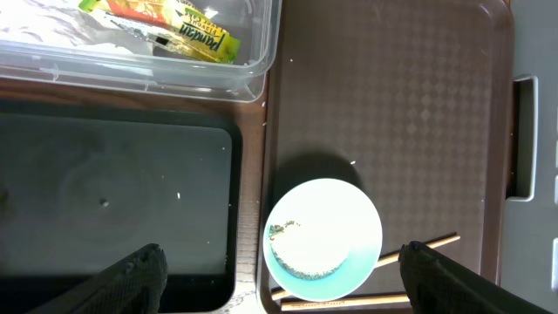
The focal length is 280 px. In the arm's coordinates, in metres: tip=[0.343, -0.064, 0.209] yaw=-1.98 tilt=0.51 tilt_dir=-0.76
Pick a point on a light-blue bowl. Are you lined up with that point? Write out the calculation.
Light-blue bowl: pixel (324, 197)
Spot straight below the gripper: (242, 191)
Gap right in the image ≈ 0.087 m
Gap up in the image ≈ -0.006 m
Image right, in the arm's axes = (cos(yaw), sin(yaw)) = (cos(-1.98), sin(-1.98)) = (-0.398, -0.917)
Image up, in the arm's axes = (-sin(yaw), cos(yaw)) = (0.917, -0.398)
Move = gap right * image right + gap up * image up = 0.087 * (-0.398, -0.917) + (-0.006) * (0.917, -0.398) = (-0.040, -0.077) m
New position = tip + move = (0.343, -0.064) + (-0.040, -0.077) = (0.303, -0.141) m
Length of the move = sqrt((-0.040)^2 + (-0.077)^2) = 0.087 m
Lined up (within 0.02 m)? 0.087 >= 0.02, so no
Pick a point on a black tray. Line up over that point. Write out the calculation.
Black tray: pixel (115, 139)
Spot straight below the gripper: (242, 191)
Gap right in the image ≈ -0.129 m
Gap up in the image ≈ 0.053 m
Image right, in the arm's axes = (cos(yaw), sin(yaw)) = (cos(-1.98), sin(-1.98)) = (-0.398, -0.917)
Image up, in the arm's axes = (-sin(yaw), cos(yaw)) = (0.917, -0.398)
Move = gap right * image right + gap up * image up = -0.129 * (-0.398, -0.917) + 0.053 * (0.917, -0.398) = (0.100, 0.097) m
New position = tip + move = (0.343, -0.064) + (0.100, 0.097) = (0.443, 0.033) m
Length of the move = sqrt(0.100^2 + 0.097^2) = 0.139 m
Lined up before the move (within 0.02 m)? 0.139 >= 0.02, so no
